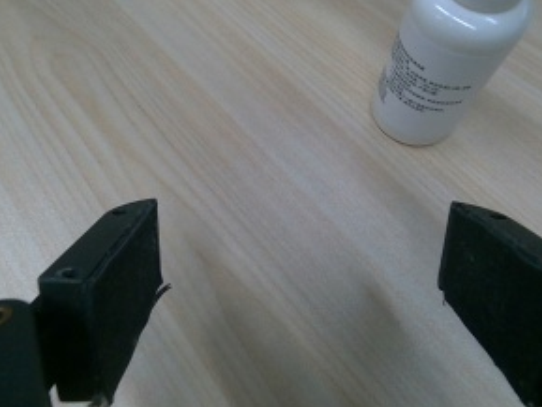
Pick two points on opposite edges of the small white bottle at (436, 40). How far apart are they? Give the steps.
Real size: about 2.8 cm
Endpoints: (399, 26), (497, 65)
Size in pixels = sqrt((497 - 399)^2 + (65 - 26)^2) = 105 px
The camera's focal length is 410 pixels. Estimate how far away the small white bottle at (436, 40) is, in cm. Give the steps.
Depth = focal length * real size / size in pixels = 410 * 2.8 / 105 = 10.9 cm
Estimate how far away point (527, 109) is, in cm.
15.2
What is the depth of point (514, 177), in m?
0.140
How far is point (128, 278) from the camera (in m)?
0.076
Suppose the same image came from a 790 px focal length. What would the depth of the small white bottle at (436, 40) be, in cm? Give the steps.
Depth = focal length * real size / size in pixels = 790 * 2.8 / 105 = 21.1 cm
